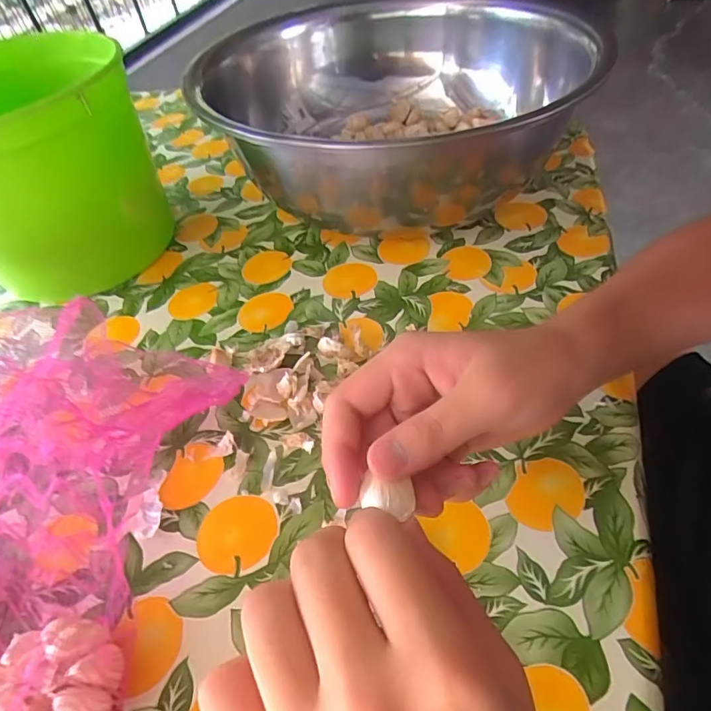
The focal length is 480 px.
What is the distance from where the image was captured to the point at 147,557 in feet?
0.93

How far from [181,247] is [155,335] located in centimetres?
12.4

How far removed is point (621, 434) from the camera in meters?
0.30

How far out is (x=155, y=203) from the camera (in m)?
0.48

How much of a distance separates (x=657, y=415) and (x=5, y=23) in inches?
86.51

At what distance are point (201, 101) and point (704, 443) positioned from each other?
0.58 meters

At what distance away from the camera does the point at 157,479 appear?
0.32m

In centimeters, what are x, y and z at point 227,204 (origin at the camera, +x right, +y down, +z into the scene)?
(-14.0, -16.6, 54.1)

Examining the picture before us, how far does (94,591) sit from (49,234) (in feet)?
0.99

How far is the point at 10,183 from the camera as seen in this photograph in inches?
14.89

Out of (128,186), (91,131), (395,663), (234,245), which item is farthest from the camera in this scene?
(234,245)

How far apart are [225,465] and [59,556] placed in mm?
109

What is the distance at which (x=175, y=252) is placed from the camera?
0.49m

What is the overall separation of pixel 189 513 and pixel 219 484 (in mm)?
24

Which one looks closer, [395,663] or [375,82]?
[395,663]

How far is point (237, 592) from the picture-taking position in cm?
26.4

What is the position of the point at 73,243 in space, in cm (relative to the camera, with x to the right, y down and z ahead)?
(-25.2, -10.0, 44.1)

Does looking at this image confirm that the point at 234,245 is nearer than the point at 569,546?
No

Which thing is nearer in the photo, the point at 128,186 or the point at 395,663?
the point at 395,663

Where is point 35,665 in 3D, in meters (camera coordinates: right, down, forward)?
(-0.149, 0.144, 0.220)

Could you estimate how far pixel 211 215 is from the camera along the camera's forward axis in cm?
52.6

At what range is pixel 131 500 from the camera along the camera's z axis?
0.31m

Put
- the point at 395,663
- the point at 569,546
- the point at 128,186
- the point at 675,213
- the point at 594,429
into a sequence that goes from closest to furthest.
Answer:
the point at 395,663 < the point at 569,546 < the point at 594,429 < the point at 128,186 < the point at 675,213
